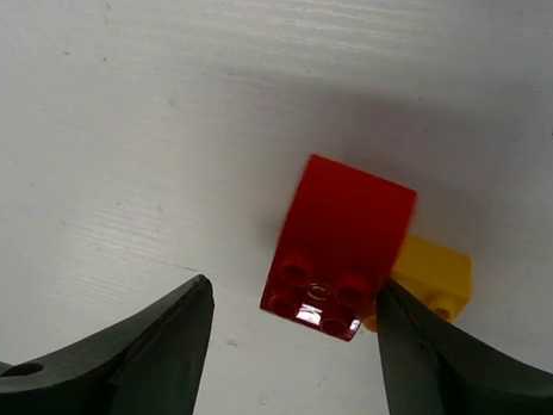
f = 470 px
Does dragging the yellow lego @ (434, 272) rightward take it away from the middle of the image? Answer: yes
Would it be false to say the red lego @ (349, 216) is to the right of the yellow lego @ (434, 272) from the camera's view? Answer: yes
